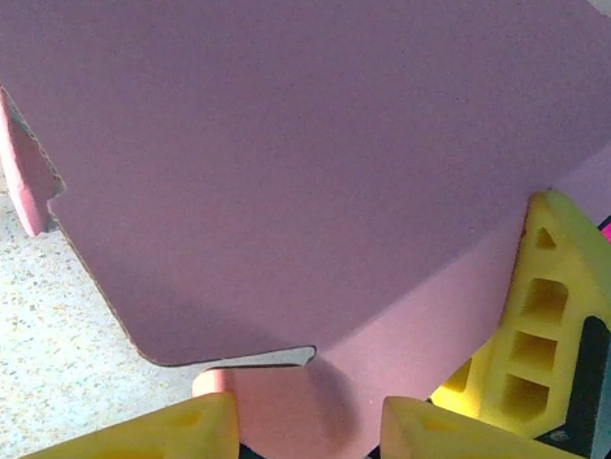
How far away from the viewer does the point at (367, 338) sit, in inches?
The camera is 4.0 in from the point at (367, 338).
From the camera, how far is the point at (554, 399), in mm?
That's 114 mm.
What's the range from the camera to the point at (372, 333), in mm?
101 mm from the camera.
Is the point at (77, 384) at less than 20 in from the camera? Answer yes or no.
Yes.
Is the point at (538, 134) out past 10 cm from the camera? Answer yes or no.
Yes.
